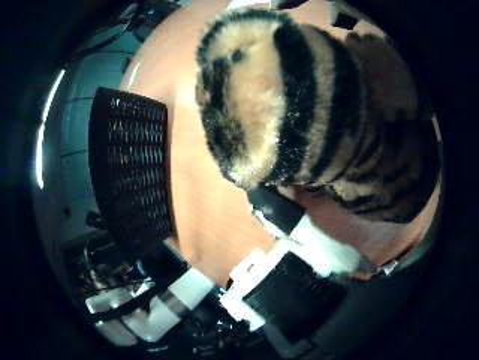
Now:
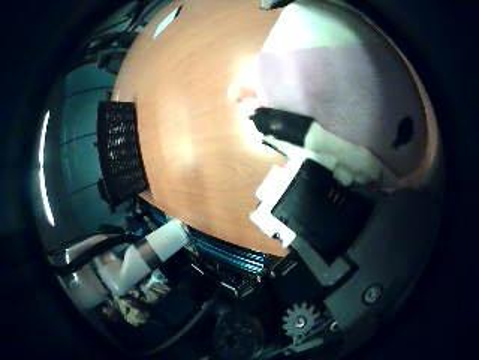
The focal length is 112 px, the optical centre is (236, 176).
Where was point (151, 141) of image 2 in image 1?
[214, 221]
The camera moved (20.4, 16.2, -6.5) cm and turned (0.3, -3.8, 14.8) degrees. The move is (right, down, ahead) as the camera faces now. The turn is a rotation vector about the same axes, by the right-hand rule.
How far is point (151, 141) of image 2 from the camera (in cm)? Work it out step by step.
Same point in image 1: (214, 221)
Lens distortion: too large to triangulate
Depth ≈ 22.9 cm
